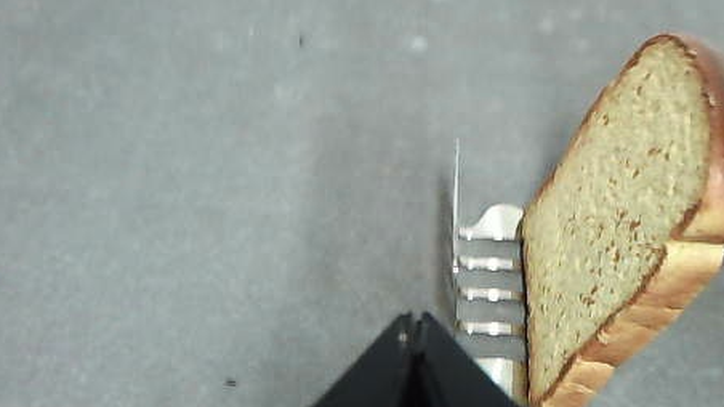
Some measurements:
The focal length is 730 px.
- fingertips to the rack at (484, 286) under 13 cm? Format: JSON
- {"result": false}
